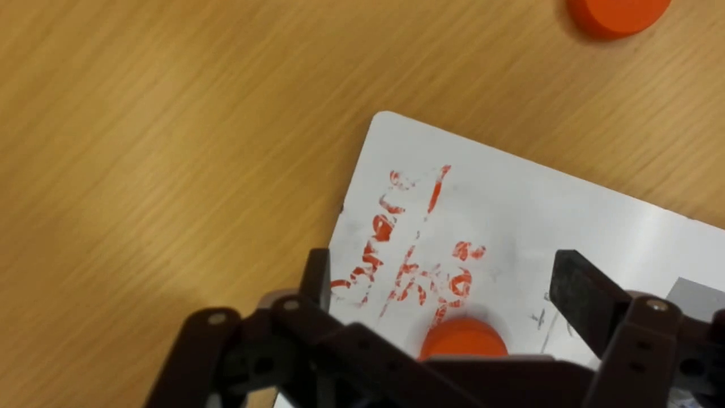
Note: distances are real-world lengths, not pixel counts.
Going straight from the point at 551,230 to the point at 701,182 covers 7 cm.
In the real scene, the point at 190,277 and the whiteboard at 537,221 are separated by 15 cm, point to point.
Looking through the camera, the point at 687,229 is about 18 cm away.
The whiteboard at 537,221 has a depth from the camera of 18 cm.
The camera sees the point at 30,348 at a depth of 19 cm.
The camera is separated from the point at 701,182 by 18 cm.
